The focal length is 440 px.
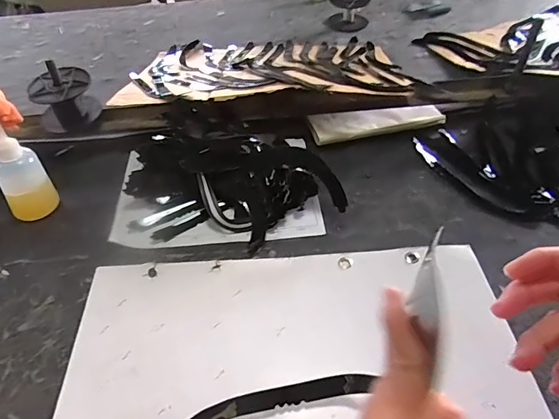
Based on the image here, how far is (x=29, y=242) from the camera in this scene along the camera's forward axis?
1.900ft

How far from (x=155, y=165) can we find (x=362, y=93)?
335 millimetres

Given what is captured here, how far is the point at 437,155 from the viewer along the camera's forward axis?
27.37 inches

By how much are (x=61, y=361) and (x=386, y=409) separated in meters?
0.366

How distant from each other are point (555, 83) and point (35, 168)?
0.796 metres

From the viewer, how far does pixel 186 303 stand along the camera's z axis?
0.515 metres

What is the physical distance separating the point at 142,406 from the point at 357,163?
45.7 cm

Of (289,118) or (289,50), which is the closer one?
(289,118)

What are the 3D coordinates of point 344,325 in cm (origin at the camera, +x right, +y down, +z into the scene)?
(6.9, 12.2, 47.8)

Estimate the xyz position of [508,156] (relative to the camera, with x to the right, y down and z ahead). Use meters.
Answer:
(0.355, -0.084, 0.703)

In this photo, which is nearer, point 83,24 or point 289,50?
point 289,50

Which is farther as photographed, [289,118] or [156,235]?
[289,118]

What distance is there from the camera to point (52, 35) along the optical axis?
1092 mm

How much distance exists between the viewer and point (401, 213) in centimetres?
60.0

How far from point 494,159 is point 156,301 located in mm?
543

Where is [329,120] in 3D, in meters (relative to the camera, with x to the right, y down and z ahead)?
(0.085, -0.154, 0.751)

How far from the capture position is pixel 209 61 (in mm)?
903

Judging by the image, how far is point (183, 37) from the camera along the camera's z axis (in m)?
1.062

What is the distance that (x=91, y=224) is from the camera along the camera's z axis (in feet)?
1.966

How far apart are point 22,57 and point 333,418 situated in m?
1.066

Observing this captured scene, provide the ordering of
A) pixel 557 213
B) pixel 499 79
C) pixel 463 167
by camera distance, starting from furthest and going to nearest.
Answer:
pixel 499 79, pixel 463 167, pixel 557 213

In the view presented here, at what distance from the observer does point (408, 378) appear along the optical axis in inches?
10.32

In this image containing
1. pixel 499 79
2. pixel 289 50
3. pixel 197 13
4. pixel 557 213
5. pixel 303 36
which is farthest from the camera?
pixel 197 13
